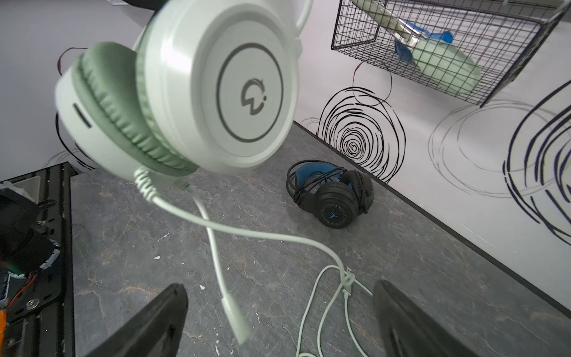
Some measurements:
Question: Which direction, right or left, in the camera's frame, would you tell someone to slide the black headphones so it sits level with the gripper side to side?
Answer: Left.

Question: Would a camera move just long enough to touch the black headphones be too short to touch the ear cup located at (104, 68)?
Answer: No.

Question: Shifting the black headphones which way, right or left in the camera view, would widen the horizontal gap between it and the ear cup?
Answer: Right.

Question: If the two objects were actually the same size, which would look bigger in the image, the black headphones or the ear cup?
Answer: The ear cup.

